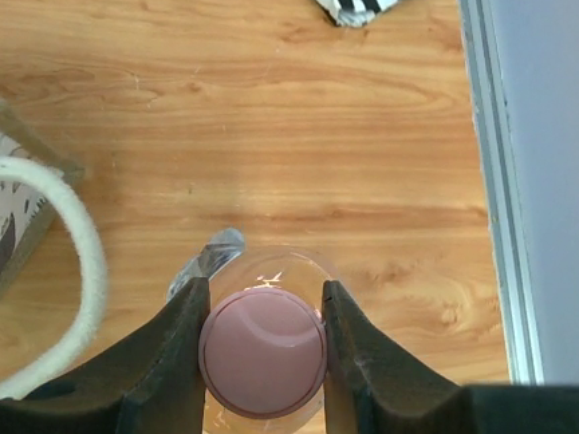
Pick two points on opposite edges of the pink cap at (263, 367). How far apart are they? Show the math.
Real size: about 2.9 cm
Edge pixels: (263, 287), (263, 418)
Size in the image = 418 - 287 = 131 px
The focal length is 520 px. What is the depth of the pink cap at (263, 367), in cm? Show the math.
Distance from the camera = focal length * real size / size in the image = 520 * 2.9 / 131 = 11.5 cm
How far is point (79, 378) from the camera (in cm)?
7.9
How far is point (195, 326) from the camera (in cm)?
11.3
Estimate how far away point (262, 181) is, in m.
0.437
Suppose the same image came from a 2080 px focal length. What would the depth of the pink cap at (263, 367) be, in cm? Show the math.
Distance from the camera = focal length * real size / size in the image = 2080 * 2.9 / 131 = 46.0 cm
